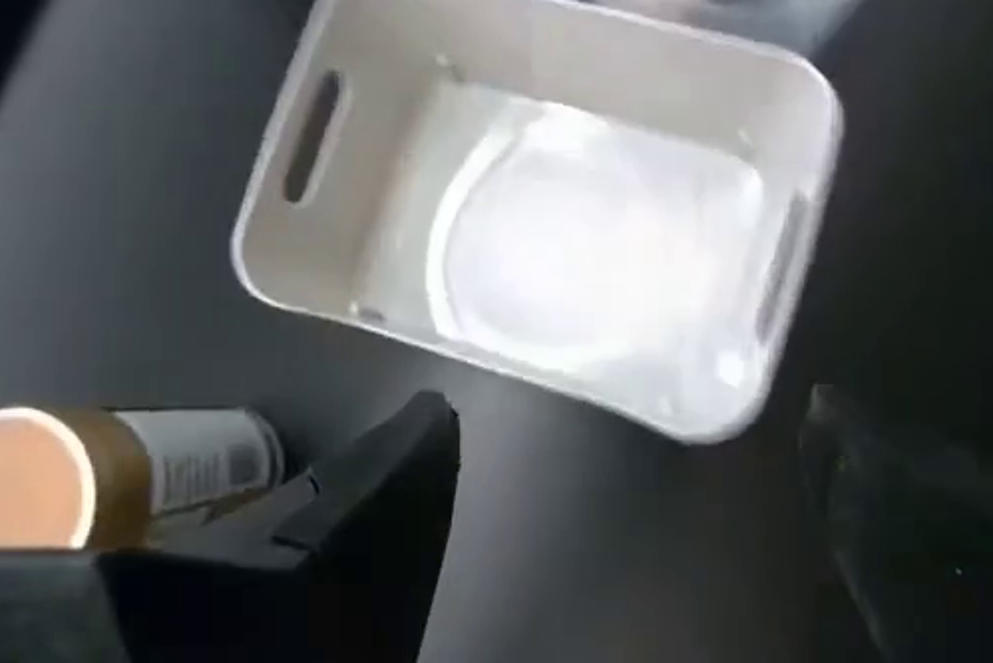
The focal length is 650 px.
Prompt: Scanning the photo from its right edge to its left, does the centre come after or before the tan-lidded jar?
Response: before

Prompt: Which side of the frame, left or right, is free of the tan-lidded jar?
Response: right

